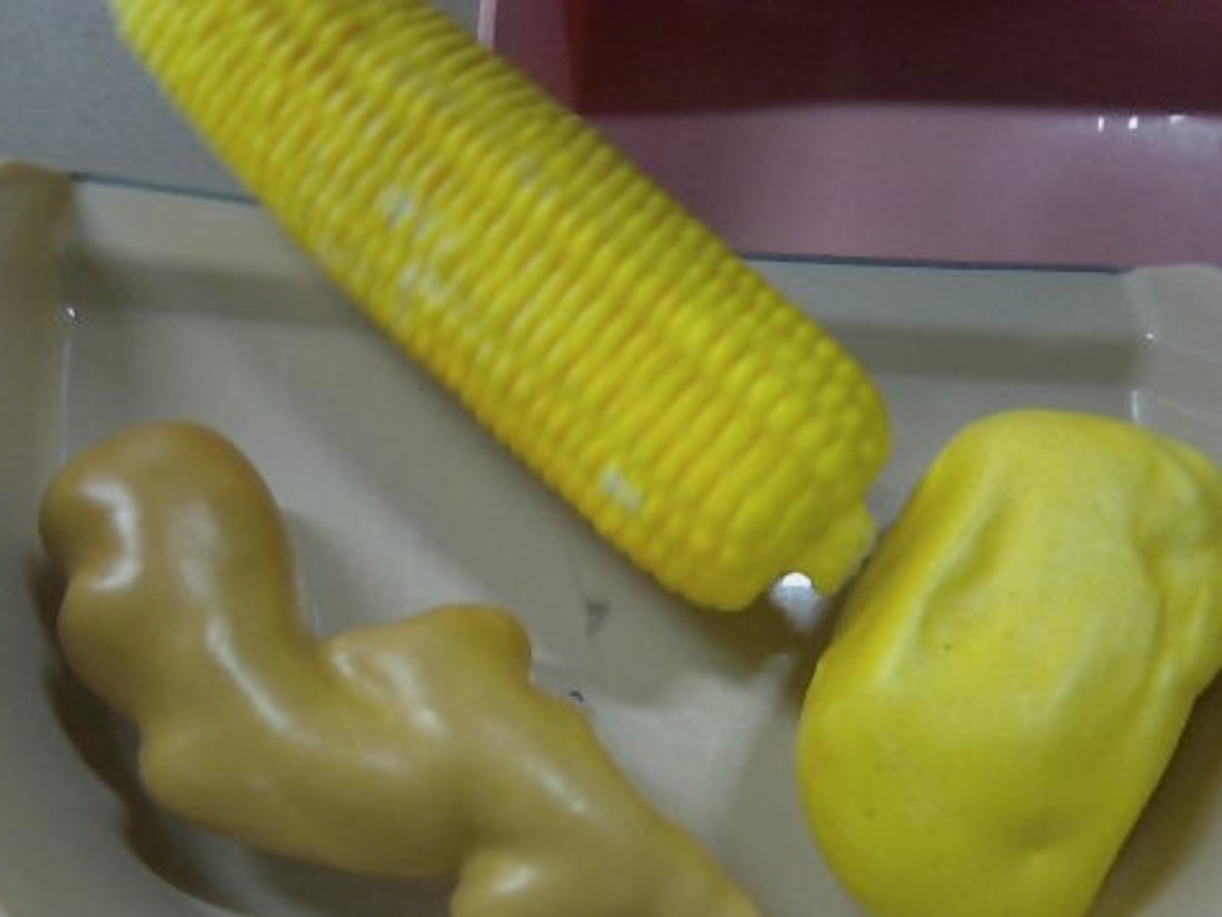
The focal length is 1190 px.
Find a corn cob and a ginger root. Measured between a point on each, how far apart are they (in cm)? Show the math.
Corn cob: pixel (532, 283), depth: about 20.4 cm
Ginger root: pixel (352, 743), depth: about 18.4 cm
Gap in the image plane: about 8.1 cm
Depth gap = 20.4 - 18.4 = 2.0 cm
Distance = sqrt(gap in the image plane^2 + depth gap^2) = sqrt(8.1^2 + 2.0^2) = 8.3 cm
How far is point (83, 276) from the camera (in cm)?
23.5
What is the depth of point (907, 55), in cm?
35.3
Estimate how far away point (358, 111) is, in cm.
20.8
